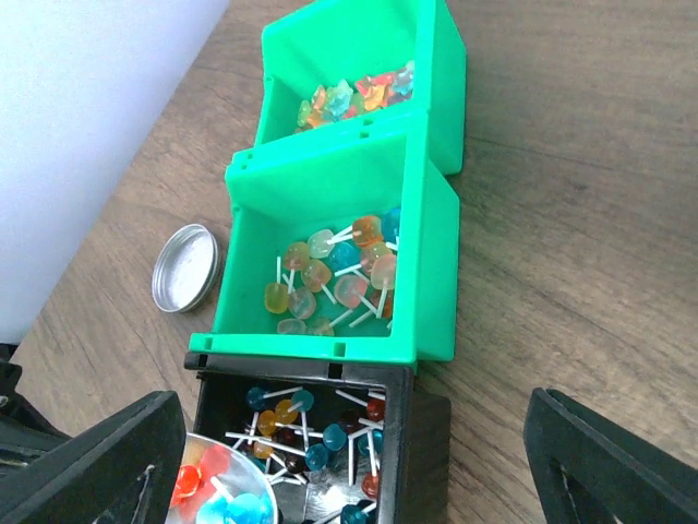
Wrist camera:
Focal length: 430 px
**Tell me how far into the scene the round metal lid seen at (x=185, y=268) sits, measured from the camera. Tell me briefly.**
The camera is 0.409 m from the round metal lid seen at (x=185, y=268).

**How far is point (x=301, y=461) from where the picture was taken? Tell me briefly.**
I'd estimate 0.261 m.

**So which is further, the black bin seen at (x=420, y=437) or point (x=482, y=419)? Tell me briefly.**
It would be point (x=482, y=419).

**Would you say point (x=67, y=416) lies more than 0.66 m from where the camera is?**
no

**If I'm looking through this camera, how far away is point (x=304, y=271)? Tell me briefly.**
Around 0.311 m.

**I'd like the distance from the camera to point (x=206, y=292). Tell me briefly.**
That's 0.377 m.

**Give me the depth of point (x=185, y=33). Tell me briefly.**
About 0.587 m from the camera.

